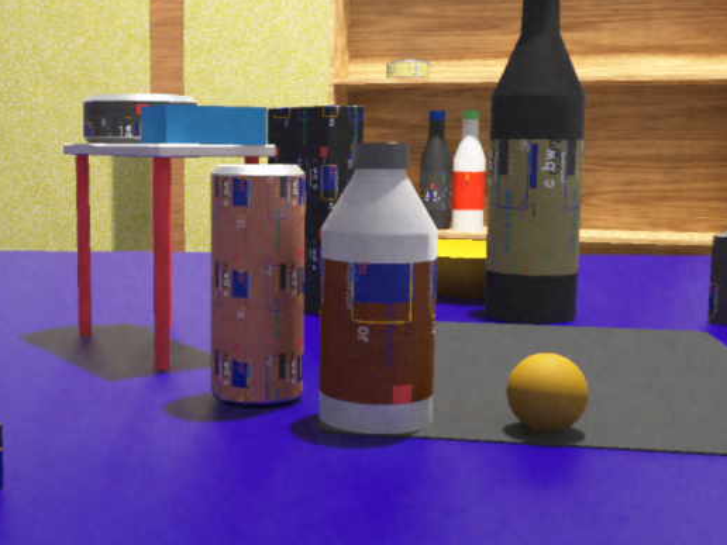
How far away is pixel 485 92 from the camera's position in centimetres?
196.7

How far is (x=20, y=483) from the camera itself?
405mm

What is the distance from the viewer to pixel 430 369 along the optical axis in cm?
50.5

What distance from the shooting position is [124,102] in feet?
2.179

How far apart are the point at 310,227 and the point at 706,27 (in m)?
1.325

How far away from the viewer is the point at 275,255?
52.2 cm

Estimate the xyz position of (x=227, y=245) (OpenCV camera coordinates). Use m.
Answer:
(-0.074, -0.015, 0.522)

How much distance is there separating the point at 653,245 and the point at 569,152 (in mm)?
1219

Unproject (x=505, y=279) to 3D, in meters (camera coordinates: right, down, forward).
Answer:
(0.116, 0.006, 0.819)

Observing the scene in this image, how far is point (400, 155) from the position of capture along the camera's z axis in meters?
0.492

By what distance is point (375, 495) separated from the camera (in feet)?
1.347

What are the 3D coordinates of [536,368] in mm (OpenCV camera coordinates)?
(85, 48, 493)

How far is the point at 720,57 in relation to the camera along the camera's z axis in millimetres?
1890

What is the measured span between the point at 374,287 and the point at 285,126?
0.401 metres

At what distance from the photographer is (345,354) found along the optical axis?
49.1cm
